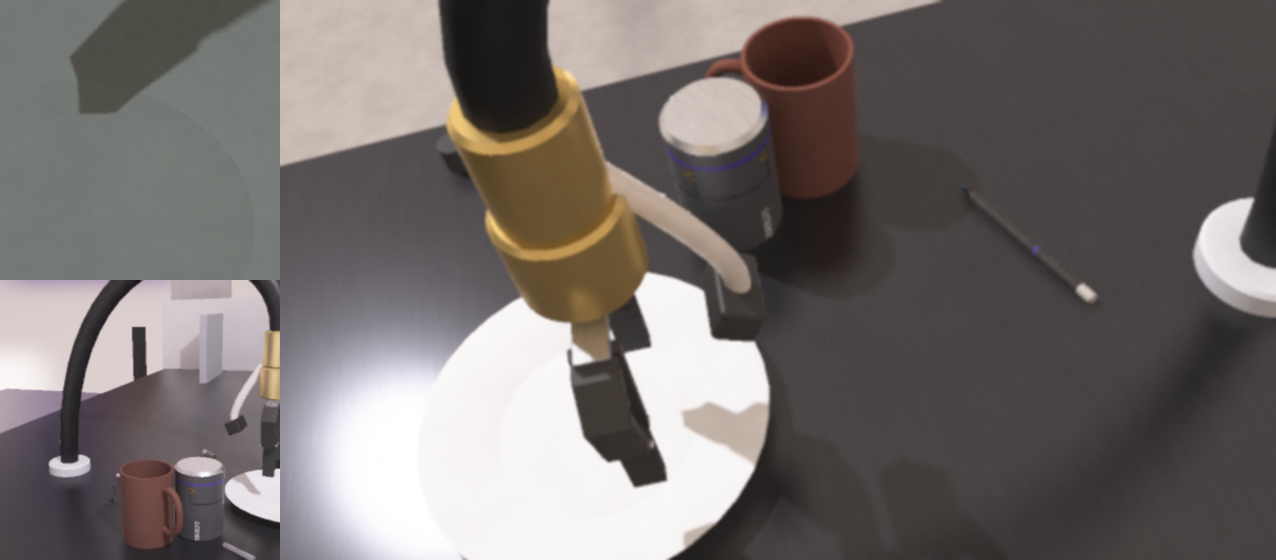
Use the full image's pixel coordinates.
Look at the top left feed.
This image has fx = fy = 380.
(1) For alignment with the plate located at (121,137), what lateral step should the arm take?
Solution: 0.010 meters to the left.
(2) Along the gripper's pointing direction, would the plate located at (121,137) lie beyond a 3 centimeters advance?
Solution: Yes.
